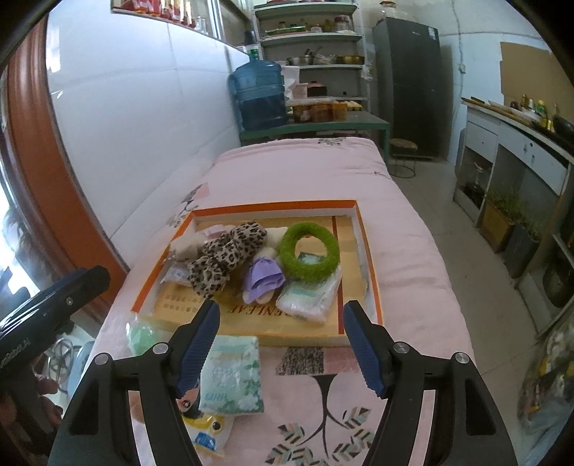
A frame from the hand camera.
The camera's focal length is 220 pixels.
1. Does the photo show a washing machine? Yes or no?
No.
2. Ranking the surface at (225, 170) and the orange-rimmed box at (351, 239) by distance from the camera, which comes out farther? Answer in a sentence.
The surface at (225, 170) is the farther one.
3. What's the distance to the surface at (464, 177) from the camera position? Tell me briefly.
About 110.0 cm from the camera.
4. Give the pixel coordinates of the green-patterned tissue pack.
(233, 375)
